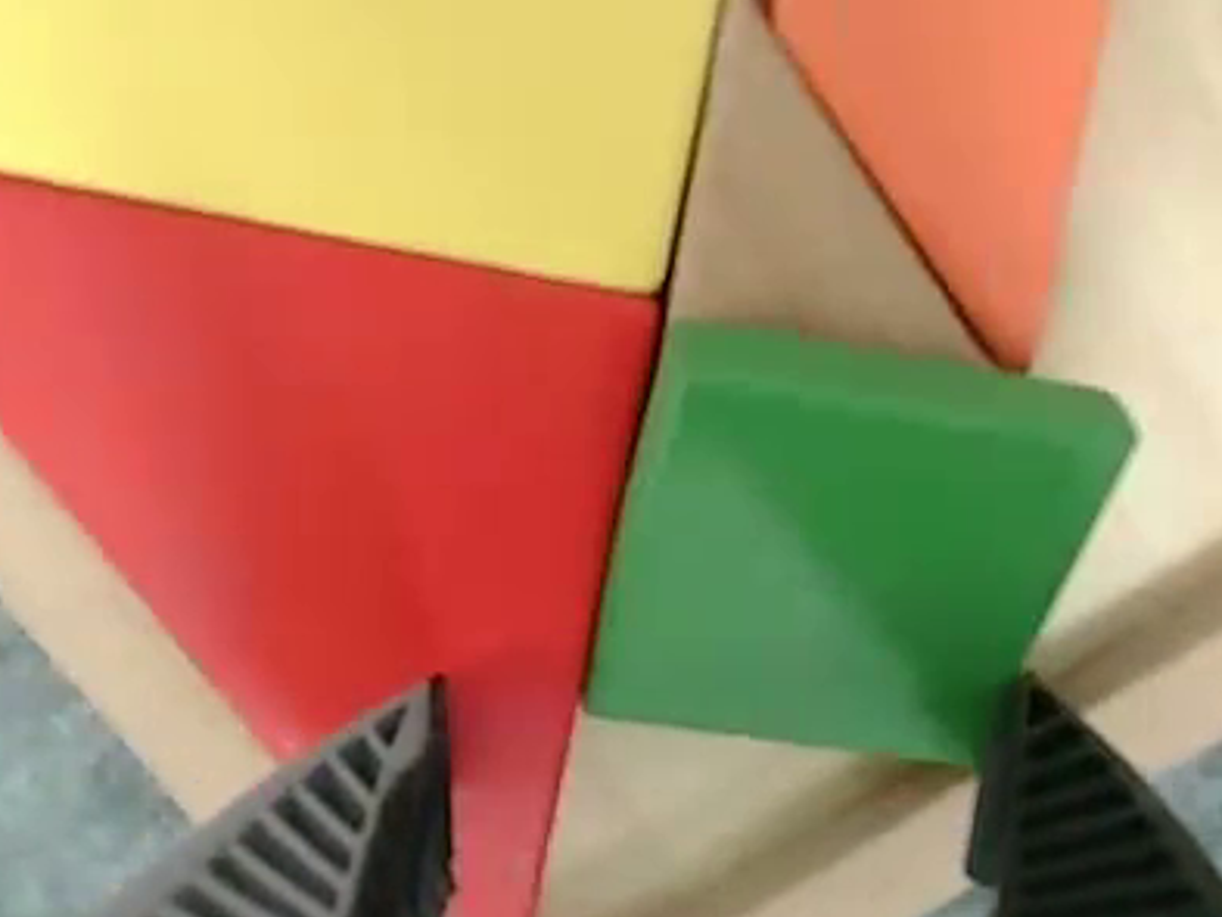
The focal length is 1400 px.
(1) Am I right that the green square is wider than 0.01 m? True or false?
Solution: true
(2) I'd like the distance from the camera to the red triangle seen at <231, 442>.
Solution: 0.114 m
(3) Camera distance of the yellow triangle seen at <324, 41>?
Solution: 0.105 m
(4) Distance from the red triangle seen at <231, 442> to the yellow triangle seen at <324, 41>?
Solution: 0.032 m
